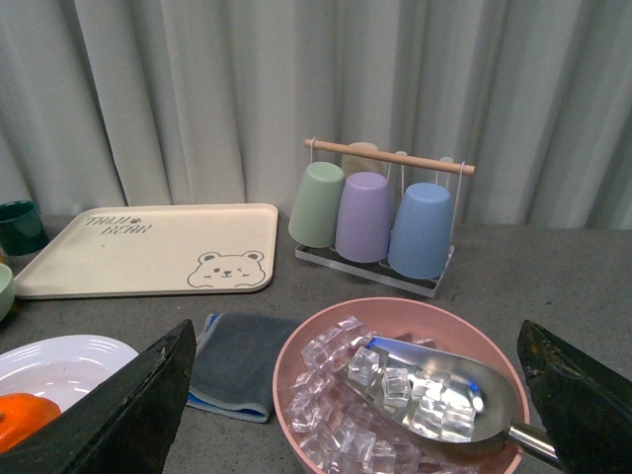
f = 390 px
| the spot at pixel column 527, row 81 z distance from camera | 638 mm |
| which farther the spot at pixel column 375, row 210 or the spot at pixel column 167, row 233 | the spot at pixel column 167, row 233 |
| extra camera distance the spot at pixel column 102, row 77 compared to the spot at pixel column 336, row 429 | 294 mm |
| the spot at pixel column 183, row 55 distance from lens | 611 mm |
| distance camera to the spot at pixel column 45, row 391 | 414 mm |
| d(the spot at pixel column 45, row 391, the spot at pixel column 527, row 81) | 794 mm |
| straight-line distance the spot at pixel column 183, row 55 to the spot at pixel column 167, row 233 | 299 mm |
